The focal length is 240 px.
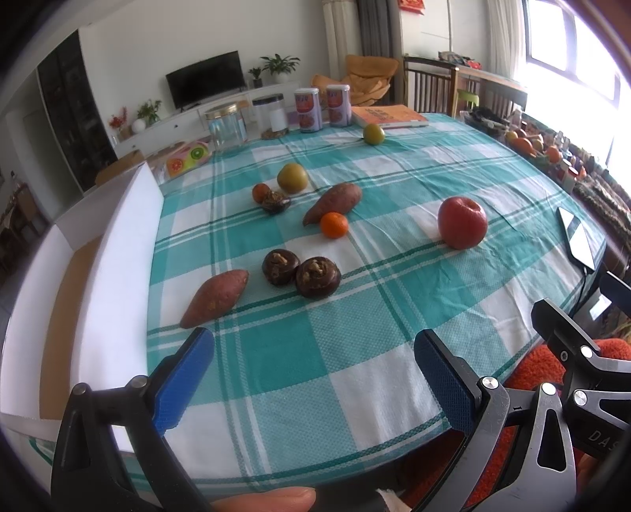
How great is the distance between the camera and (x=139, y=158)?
2.079 metres

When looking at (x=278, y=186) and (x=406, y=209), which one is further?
(x=278, y=186)

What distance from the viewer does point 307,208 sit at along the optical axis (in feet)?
1.166

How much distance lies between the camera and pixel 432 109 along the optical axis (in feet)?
5.829

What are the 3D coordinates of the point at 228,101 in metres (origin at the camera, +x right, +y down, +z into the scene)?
(-0.944, -1.787, 2.187)

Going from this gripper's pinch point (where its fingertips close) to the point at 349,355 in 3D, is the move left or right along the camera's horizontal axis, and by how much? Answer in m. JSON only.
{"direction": "right", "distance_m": 0.034}

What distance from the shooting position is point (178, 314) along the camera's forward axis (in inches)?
10.06

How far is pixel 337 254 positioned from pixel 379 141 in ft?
1.133

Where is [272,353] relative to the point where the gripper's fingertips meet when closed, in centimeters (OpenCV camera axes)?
(-3.8, 5.4, 8.7)

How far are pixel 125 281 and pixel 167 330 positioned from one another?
7.9 cm

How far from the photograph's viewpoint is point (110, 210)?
0.367 metres

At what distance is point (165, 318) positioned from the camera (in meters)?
0.252

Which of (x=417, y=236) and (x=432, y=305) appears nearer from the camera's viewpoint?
(x=432, y=305)

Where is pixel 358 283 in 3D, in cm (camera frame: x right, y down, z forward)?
(4.9, 2.4, 25.8)

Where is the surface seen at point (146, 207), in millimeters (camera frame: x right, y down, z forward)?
(-288, -93, 344)

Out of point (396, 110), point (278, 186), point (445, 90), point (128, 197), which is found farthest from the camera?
point (445, 90)

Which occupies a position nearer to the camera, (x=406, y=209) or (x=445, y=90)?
(x=406, y=209)

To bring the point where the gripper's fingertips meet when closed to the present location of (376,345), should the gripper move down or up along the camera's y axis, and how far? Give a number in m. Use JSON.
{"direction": "down", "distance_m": 0.043}

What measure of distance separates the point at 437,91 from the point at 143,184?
235.4 centimetres

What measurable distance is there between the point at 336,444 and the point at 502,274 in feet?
0.882

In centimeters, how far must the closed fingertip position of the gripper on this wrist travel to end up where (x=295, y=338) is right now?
10.4

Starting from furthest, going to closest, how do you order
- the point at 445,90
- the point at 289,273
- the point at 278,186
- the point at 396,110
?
the point at 445,90 > the point at 396,110 > the point at 278,186 > the point at 289,273

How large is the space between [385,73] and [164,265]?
2.467 metres

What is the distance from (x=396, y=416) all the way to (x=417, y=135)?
0.623 m

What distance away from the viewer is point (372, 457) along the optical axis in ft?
0.476

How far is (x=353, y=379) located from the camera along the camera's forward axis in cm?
19.2

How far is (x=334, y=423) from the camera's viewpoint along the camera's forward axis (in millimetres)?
169
